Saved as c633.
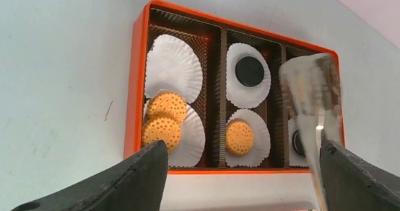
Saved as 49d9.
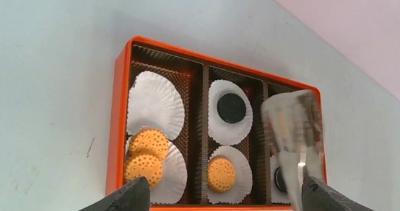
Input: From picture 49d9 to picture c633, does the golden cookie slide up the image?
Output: Yes.
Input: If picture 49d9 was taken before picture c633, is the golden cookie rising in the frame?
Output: Yes.
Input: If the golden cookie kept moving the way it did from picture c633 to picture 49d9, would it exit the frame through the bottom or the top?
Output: The bottom.
